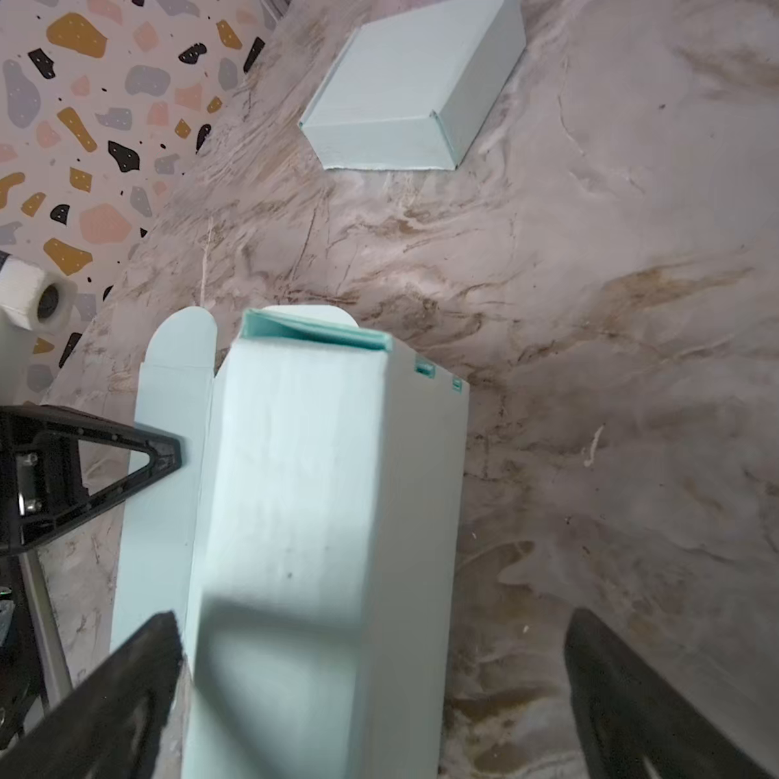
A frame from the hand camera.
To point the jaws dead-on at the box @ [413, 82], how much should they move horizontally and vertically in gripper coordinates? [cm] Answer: Go 3.3 centimetres right and 12.6 centimetres up.
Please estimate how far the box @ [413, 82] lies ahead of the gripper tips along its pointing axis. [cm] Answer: The box @ [413, 82] is 29.6 centimetres ahead.
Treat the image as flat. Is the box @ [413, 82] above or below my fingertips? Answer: The box @ [413, 82] appears above the fingertips in the image.
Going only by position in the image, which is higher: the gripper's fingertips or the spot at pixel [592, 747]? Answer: In the image, the gripper's fingertips appear higher than the spot at pixel [592, 747].
